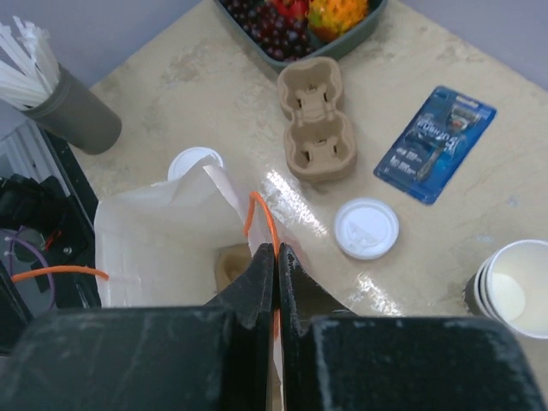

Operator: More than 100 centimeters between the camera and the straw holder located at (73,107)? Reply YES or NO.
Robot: NO
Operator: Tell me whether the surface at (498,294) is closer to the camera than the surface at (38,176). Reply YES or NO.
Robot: YES
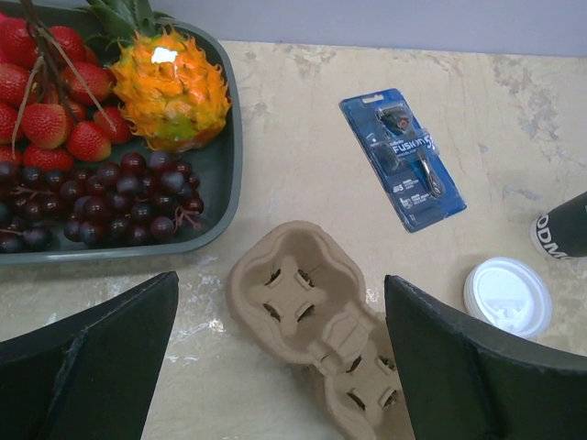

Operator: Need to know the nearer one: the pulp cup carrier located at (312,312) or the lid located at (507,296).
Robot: the pulp cup carrier
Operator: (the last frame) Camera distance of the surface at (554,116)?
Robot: about 59.1 centimeters
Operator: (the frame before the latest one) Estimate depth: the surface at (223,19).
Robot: about 74.7 centimeters
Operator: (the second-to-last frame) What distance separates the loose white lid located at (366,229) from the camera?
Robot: about 49.8 centimeters
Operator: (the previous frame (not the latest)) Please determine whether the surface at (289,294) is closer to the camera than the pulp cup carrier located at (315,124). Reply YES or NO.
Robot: YES
